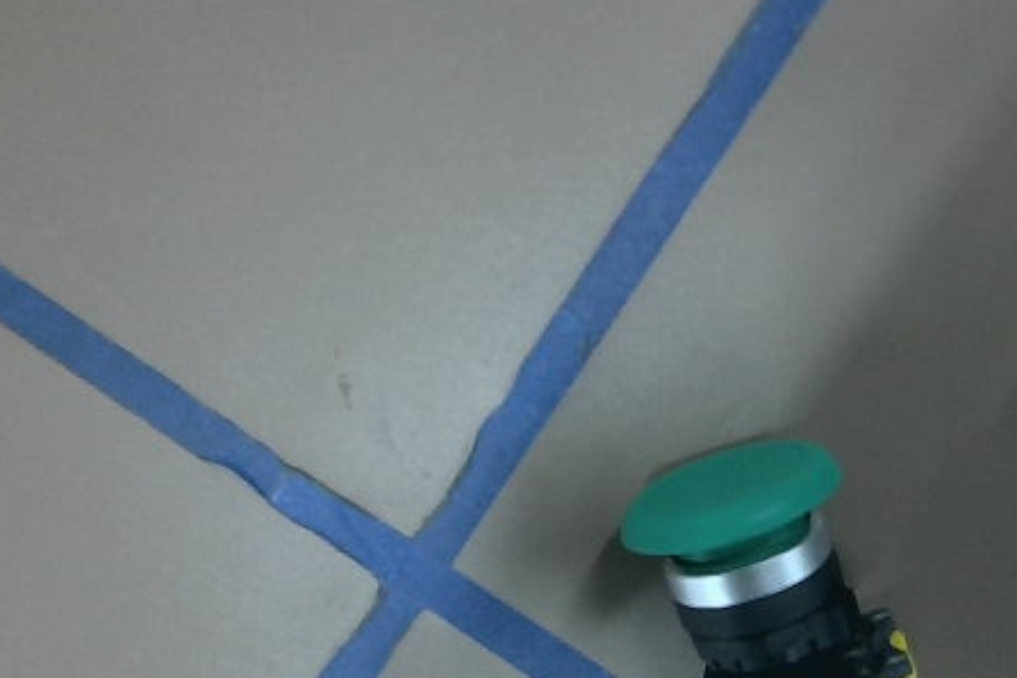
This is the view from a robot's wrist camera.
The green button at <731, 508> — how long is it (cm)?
About 3.9 centimeters, I think.

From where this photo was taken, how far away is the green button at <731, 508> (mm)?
Somewhere near 168 millimeters.

